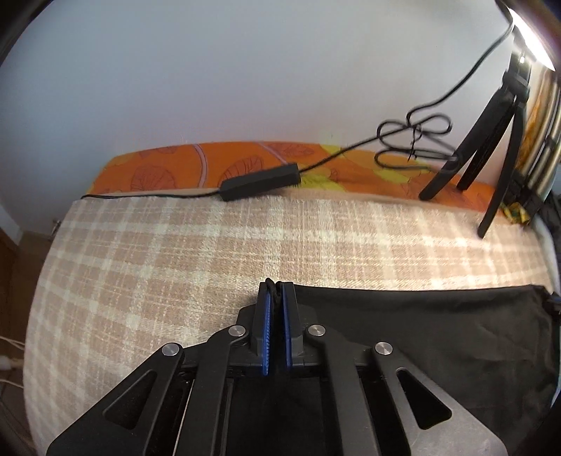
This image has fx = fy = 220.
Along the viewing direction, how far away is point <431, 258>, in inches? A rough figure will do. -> 6 in.
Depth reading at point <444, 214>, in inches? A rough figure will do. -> 7 in.
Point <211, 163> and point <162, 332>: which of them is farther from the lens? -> Point <211, 163>.
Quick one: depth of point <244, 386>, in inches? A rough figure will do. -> 4 in.
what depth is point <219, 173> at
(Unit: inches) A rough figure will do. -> 8 in.
